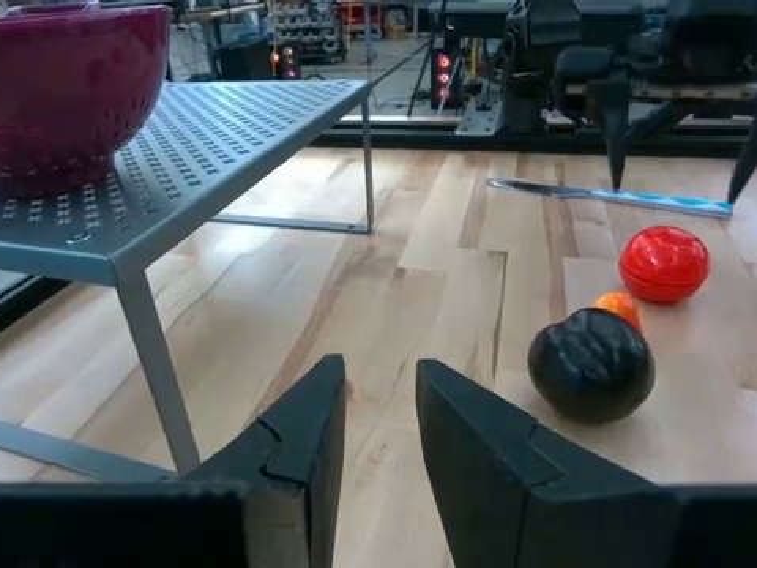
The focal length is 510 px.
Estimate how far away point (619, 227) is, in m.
0.458
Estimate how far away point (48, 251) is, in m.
0.183
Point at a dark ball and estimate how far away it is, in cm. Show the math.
Position in the image: (592, 366)
Edge pixels: (541, 395), (646, 340)
Size in the image = sqrt((646 - 541)**2 + (395 - 340)**2) = 119 px
Real size ~ 5.7 cm
Depth = focal length * real size / size in the image = 510 * 5.7 / 119 = 24.4 cm
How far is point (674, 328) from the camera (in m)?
0.327
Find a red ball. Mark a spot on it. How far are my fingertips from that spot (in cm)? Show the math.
Where the fingertips would meet: at (381, 378), depth ~ 11.0 cm
Red ball: at (666, 264), depth ~ 33.8 cm
Forward = object depth - fingertip depth = 33.8 - 11.0 = 22.8 cm
Right of the fingertips ~ 21.2 cm
Down from the fingertips ~ -3.6 cm
Total distance = sqrt(forward**2 + right**2 + down**2) = sqrt(22.8**2 + 21.2**2 + (-3.6)**2) = 31.3 cm
